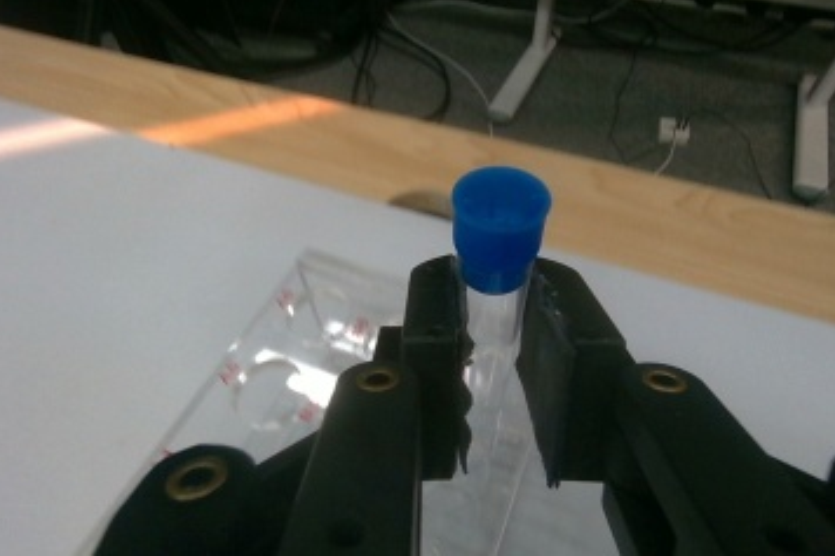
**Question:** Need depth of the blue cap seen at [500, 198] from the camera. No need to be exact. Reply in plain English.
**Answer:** From the viewpoint of this photo, the blue cap seen at [500, 198] is 7 centimeters away.

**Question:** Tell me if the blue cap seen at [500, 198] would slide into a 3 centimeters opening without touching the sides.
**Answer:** yes

